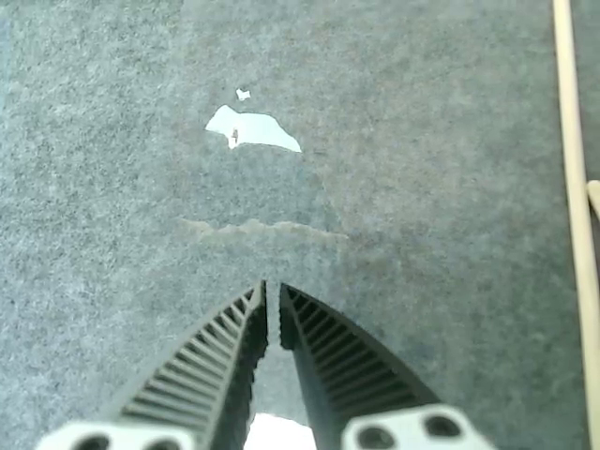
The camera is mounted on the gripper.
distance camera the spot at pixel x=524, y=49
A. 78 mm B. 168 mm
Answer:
B
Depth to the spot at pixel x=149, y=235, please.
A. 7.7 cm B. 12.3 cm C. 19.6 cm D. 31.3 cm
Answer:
C
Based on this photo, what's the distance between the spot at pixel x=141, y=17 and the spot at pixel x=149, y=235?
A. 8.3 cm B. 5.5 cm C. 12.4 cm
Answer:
C
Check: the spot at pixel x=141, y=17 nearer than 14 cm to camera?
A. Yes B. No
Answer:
B
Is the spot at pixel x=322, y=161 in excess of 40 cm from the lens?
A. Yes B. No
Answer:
B
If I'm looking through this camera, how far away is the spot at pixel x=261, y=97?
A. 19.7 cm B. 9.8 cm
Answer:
A
